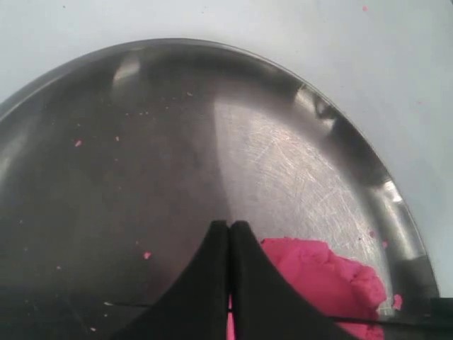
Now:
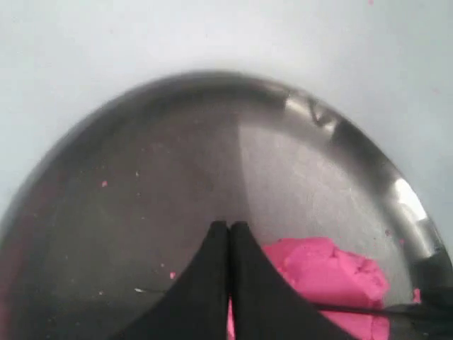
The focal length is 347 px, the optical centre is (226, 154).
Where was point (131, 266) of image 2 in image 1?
[100, 246]
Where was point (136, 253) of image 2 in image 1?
[107, 231]
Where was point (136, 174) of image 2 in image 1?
[117, 139]
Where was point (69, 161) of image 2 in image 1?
[38, 111]
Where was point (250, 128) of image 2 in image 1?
[245, 109]
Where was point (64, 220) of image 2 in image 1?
[24, 182]
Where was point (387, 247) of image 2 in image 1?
[371, 251]
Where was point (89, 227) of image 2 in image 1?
[54, 194]
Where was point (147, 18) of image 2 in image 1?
out of view
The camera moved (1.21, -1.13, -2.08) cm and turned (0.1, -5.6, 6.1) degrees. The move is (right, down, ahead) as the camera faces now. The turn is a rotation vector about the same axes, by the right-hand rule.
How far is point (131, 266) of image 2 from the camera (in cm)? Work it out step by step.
In image 1: (100, 246)
Lens distortion: small
With the camera's turn undone = (100, 246) rotated by (-0.1, 5.6, -6.1) degrees = (147, 255)
Parallax in x = 147 - 131 = 16 px
Pixels from centre = 147 - 226 = -79 px
Depth = (focal length × move right - pixels from centre × move ahead) / parallax = (347 × 1.21 - (-79) × (-2.08)) / 16 = (419.87 - 164.32) / 16 = 255.55 / 16 = 16.0 cm
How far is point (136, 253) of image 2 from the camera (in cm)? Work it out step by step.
In image 1: (107, 231)
Lens distortion: small
With the camera's turn undone = (107, 231) rotated by (-0.1, 5.6, -6.1) degrees = (152, 240)
Parallax in x = 152 - 136 = 16 px
Pixels from centre = 152 - 226 = -74 px
Depth = (focal length × move right - pixels from centre × move ahead) / parallax = (347 × 1.21 - (-74) × (-2.08)) / 16 = (419.87 - 153.92) / 16 = 265.95 / 16 = 16.6 cm
